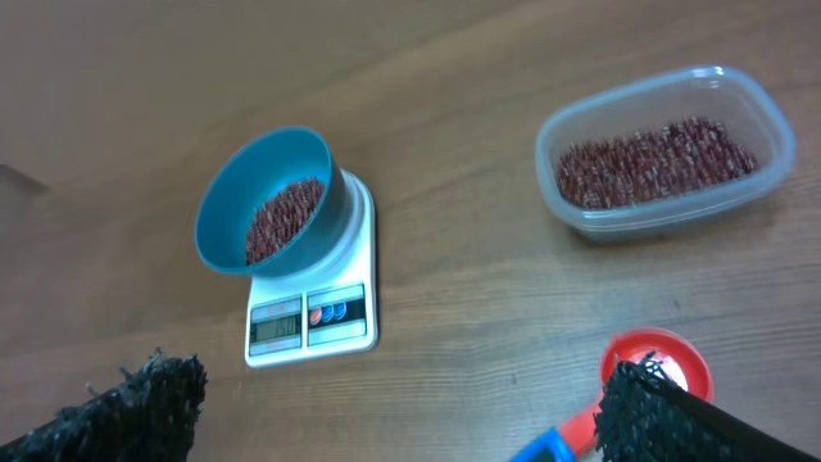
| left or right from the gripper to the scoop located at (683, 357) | right |
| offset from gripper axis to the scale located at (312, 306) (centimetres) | 9.9 to the left, 17.8 down |
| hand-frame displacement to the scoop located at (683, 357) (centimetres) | 18.6 to the right, 12.3 down, 14.7 forward |
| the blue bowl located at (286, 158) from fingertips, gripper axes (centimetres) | 14.0 to the left, 5.2 down, 39.3 forward |
